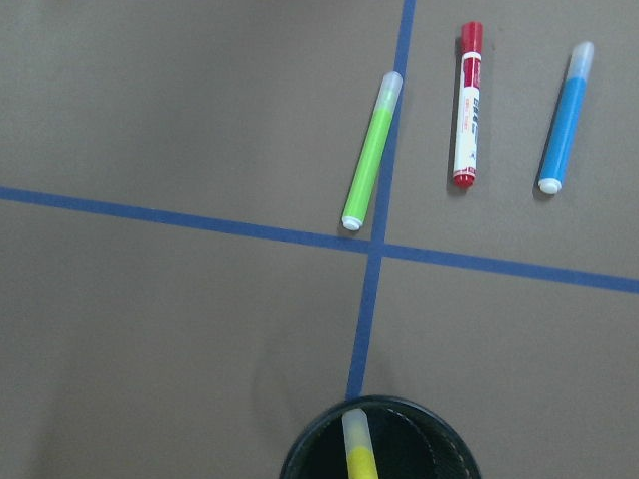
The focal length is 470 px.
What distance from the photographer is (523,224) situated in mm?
335

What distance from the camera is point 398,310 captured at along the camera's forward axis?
32.1 cm

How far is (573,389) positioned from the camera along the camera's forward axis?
0.298 meters

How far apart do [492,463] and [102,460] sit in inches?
9.83

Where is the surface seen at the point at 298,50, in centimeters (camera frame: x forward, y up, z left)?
(39.5, 15.9, 1.8)

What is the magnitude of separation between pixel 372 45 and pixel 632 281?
0.872 ft

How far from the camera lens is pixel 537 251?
0.328 m

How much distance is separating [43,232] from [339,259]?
22.8 centimetres

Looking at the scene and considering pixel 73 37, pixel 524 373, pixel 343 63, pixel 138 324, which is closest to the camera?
pixel 524 373

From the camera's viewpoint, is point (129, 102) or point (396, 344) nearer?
point (396, 344)

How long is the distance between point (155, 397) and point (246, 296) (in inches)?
3.54

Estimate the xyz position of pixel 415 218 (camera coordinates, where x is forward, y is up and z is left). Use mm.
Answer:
(342, 15, -70)

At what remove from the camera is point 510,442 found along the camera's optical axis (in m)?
0.291

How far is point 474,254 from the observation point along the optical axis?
33.0cm

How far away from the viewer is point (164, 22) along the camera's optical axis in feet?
1.359

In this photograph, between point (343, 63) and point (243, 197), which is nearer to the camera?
point (243, 197)

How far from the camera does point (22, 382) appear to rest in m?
0.323

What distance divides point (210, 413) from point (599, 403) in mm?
250

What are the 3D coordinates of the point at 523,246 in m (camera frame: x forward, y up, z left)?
(0.330, -0.005, -0.144)

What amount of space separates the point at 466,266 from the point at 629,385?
0.125m

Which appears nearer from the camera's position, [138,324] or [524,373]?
[524,373]

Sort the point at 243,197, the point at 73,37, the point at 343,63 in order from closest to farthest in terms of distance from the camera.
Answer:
1. the point at 243,197
2. the point at 343,63
3. the point at 73,37

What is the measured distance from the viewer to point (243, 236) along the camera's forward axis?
34.6 cm
